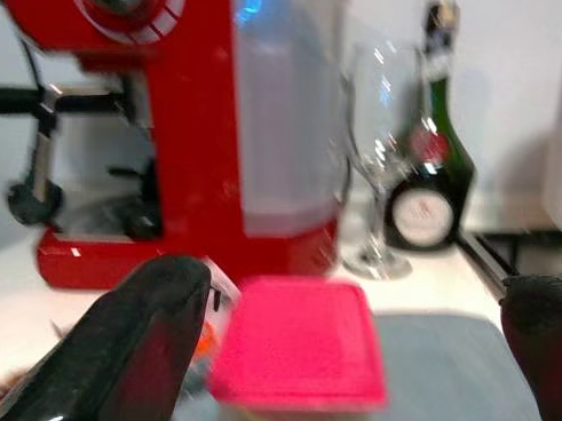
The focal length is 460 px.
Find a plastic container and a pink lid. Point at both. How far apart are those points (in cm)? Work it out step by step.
Plastic container: pixel (298, 380), depth ≈ 15.3 cm
Pink lid: pixel (300, 349), depth ≈ 16.9 cm
Gap across the image ≈ 0.6 cm
Depth gap = 16.9 - 15.3 = 1.6 cm
Distance = √(gap across the image² + depth gap²) = √(0.6² + 1.6²) = 1.7 cm
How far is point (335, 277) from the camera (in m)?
0.42
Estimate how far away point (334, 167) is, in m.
0.40
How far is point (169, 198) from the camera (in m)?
0.36
